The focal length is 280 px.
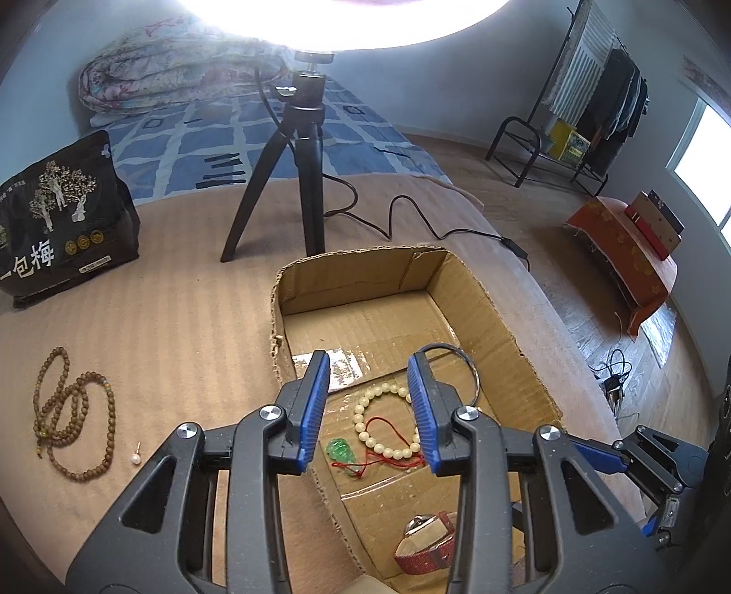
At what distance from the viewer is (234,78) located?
0.613m

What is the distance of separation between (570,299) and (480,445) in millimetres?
1153

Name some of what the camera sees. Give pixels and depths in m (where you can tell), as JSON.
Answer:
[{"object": "red strap watch", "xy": [427, 548]}, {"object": "black tripod", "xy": [310, 175], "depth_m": 0.200}, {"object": "pale bead bracelet", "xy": [386, 427]}, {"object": "brown bead mala", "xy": [73, 414]}, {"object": "small pearl earring", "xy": [136, 458]}, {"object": "black snack bag", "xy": [60, 220]}]

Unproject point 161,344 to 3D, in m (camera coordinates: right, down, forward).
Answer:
(-0.180, 0.049, 0.195)

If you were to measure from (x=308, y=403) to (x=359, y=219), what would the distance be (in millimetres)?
290

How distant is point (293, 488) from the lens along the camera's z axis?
158 mm

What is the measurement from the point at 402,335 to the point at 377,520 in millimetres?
160

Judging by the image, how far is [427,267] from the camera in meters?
0.269

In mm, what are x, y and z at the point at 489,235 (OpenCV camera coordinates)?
(193, -84, 408)

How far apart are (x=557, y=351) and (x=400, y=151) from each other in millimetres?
493

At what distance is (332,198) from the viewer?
0.369 m

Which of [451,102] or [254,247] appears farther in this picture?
[451,102]

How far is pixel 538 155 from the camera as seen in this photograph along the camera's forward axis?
1.324m

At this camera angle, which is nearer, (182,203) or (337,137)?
(182,203)

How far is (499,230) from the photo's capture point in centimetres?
106.2

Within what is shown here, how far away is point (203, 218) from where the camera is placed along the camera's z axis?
0.295m

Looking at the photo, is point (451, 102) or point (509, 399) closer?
point (509, 399)

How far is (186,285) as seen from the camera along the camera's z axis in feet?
0.779
